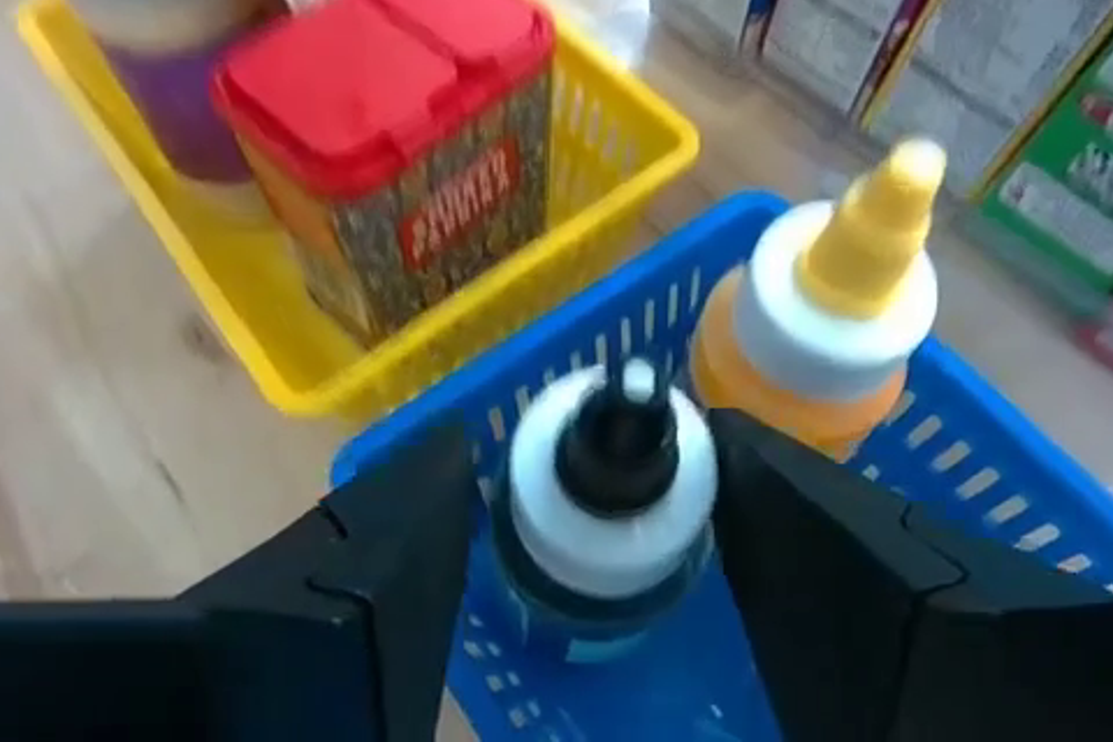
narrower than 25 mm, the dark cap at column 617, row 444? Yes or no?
yes
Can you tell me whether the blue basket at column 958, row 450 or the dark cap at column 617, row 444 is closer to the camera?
the dark cap
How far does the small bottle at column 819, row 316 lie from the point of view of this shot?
105 mm
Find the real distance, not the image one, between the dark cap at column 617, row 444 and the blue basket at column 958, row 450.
105 mm
